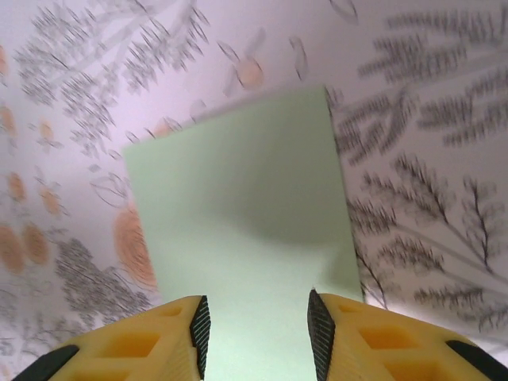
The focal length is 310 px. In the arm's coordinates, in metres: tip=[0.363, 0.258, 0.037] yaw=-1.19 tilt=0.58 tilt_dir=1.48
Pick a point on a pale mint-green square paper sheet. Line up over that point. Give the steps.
Pale mint-green square paper sheet: at (239, 194)
Where the gripper would land: (292, 276)
Error right in the image: about -0.022 m
Error up in the image: about 0.029 m
Image right, in the arm's axes = (cos(yaw), sin(yaw)) = (cos(-1.19), sin(-1.19)) = (0.372, -0.928)
Image up, in the arm's axes = (-sin(yaw), cos(yaw)) = (0.928, 0.372)
Move = error right * image right + error up * image up = -0.022 * (0.372, -0.928) + 0.029 * (0.928, 0.372) = (0.019, 0.031) m
Goal = tip + move = (0.363, 0.258) + (0.019, 0.031) = (0.382, 0.289) m
Length of the move = sqrt(0.019^2 + 0.031^2) = 0.036 m
Lined up before moving (within 0.02 m)? 0.036 >= 0.02, so no
